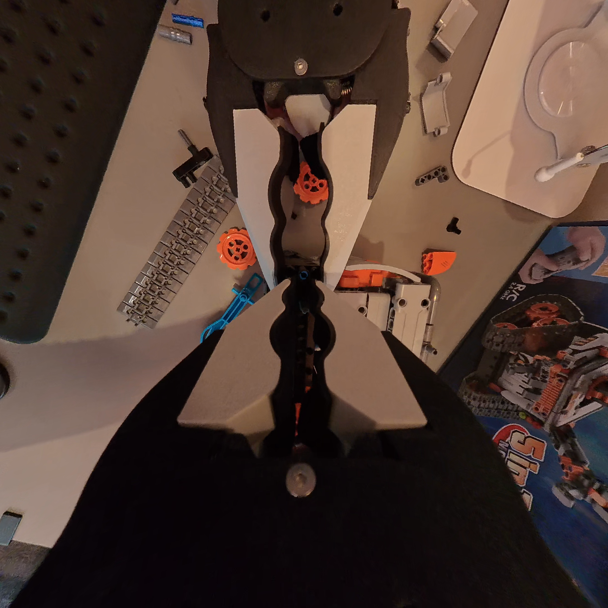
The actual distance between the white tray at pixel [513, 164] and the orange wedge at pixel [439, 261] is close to 12 centimeters.
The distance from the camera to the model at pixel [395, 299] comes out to 17 centimeters.
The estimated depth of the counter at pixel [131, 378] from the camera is 28 centimeters.
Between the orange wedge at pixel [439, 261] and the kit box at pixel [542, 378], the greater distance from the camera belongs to the orange wedge.
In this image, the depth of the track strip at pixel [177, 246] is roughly 25 centimeters.
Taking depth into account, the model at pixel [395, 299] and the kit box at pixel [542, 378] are 17 centimeters apart.
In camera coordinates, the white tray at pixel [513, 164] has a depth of 27 centimeters.
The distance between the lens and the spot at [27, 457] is 28 centimeters.
